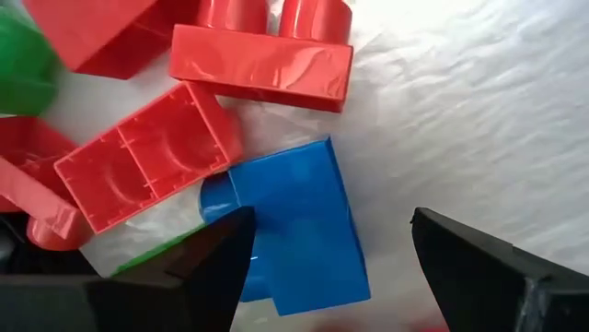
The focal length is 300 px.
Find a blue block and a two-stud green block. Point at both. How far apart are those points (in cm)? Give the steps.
Blue block: at (287, 183), depth ≈ 10.9 cm
Two-stud green block: at (29, 61), depth ≈ 12.6 cm
Difference in the image plane ≈ 12.2 cm
Depth difference = 12.6 - 10.9 = 1.7 cm
Distance = √(difference in the image plane² + depth difference²) = √(12.2² + 1.7²) = 12.3 cm
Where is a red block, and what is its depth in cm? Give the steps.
Position in the image: (175, 143)
Edge pixels: (78, 204), (226, 111)
Size in pixels = √((226 - 78)² + (204 - 111)²) = 175 px
Actual size ≈ 6.5 cm
Depth = focal length · actual size / size in pixels = 300 · 6.5 / 175 = 11.1 cm
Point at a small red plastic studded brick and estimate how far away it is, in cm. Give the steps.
Position in the image: (287, 68)
Edge pixels: (174, 31), (351, 58)
Size in pixels = √((351 - 174)² + (58 - 31)²) = 179 px
Actual size ≈ 5.9 cm
Depth = focal length · actual size / size in pixels = 300 · 5.9 / 179 = 9.9 cm
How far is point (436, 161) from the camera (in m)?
0.130
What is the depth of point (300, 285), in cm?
11.7
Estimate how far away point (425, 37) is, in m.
0.121
